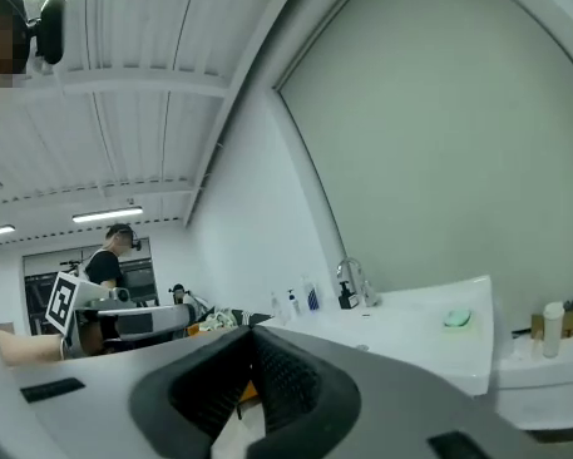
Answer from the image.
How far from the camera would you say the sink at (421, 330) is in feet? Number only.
1.6
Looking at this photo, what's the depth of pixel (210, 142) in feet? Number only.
6.7
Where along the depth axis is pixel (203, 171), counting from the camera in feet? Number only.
8.3
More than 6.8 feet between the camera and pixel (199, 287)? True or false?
True.
